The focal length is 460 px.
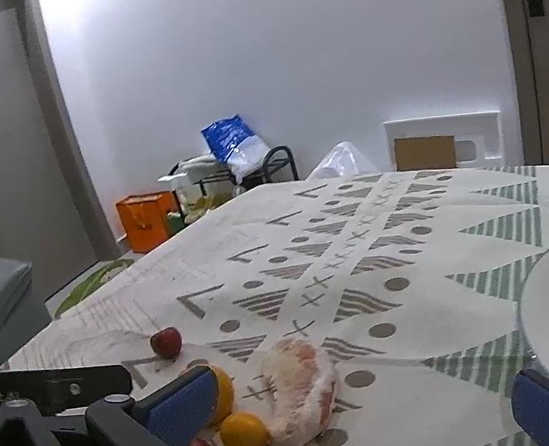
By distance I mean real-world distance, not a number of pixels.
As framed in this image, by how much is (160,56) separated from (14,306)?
1.43 meters

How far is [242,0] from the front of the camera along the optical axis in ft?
6.25

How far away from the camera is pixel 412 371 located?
0.25 metres

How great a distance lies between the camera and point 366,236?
1.421 ft

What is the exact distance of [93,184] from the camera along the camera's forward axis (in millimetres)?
2770

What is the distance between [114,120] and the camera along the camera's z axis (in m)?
2.65

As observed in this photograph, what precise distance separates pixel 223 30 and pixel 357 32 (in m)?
0.65

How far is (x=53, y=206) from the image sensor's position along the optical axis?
2652mm

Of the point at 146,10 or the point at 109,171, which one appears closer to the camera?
the point at 146,10

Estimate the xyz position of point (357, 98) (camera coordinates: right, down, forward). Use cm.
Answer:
(32.6, -51.1, 183.1)

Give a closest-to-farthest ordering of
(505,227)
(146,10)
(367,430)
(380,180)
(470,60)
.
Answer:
(367,430) → (505,227) → (380,180) → (470,60) → (146,10)

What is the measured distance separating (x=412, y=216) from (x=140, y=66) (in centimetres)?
228.3

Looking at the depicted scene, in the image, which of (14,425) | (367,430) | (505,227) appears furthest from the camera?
(505,227)

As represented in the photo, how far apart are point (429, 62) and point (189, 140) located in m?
1.29

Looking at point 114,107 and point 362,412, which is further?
point 114,107

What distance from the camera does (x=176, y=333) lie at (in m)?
0.35

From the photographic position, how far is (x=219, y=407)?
0.848 ft

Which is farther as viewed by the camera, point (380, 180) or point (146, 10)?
point (146, 10)

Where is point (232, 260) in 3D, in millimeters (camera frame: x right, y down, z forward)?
(-44, 38, 473)

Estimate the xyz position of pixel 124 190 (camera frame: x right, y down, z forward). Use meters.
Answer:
(-0.960, -0.213, 2.854)

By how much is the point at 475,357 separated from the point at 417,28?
63.64 inches

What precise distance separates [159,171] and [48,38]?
112.2 centimetres

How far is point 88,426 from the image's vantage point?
0.08 meters
